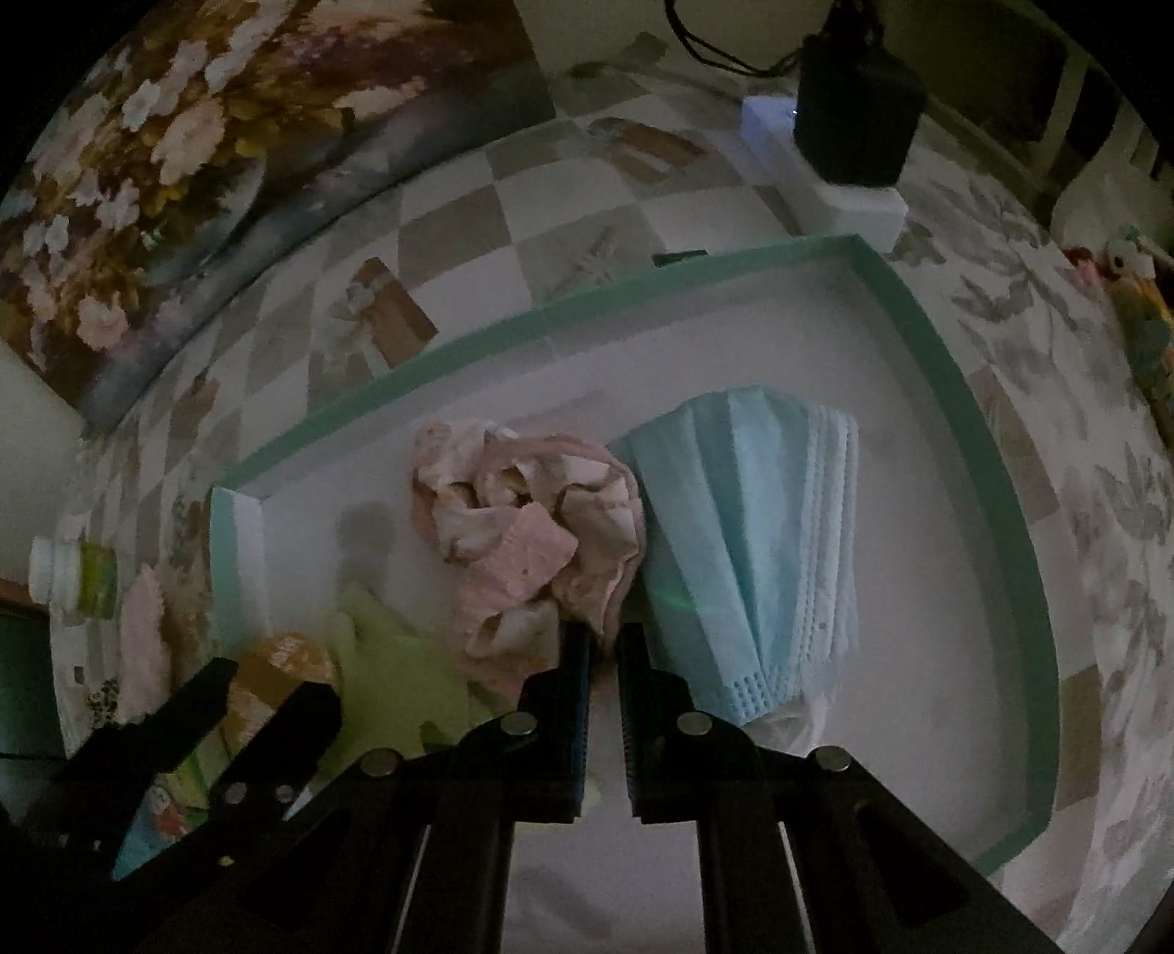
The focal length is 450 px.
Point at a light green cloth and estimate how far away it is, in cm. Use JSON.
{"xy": [401, 687], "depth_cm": 13.3}
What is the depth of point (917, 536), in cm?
12.4
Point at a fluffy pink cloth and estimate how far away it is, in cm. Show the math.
Location: (544, 518)
Edge pixels: (447, 560), (640, 560)
Span in pixels = 640 - 447 = 193 px
Real span ≈ 5.5 cm
Depth = focal length * real span / span in pixels = 450 * 5.5 / 193 = 12.8 cm
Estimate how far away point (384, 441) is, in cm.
17.0
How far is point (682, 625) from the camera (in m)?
0.111
